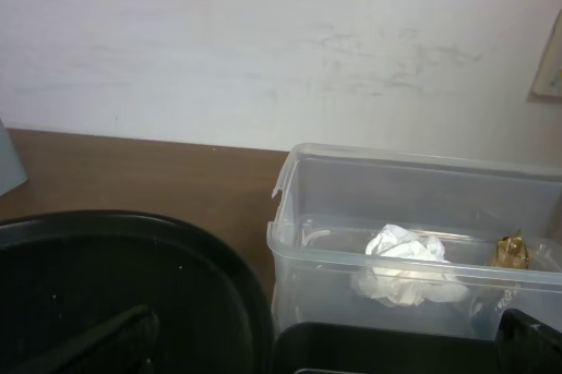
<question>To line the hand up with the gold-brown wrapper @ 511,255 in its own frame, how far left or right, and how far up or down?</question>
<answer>right 0.192 m and down 0.139 m</answer>
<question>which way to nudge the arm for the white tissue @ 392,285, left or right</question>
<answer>right</answer>
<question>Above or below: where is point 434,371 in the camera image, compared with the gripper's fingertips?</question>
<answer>below</answer>
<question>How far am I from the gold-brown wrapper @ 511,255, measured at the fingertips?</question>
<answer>0.335 m</answer>
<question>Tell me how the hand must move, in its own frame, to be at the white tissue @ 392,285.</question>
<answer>right 0.043 m, down 0.079 m and forward 0.115 m</answer>
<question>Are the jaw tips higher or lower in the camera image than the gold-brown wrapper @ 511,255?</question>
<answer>lower</answer>
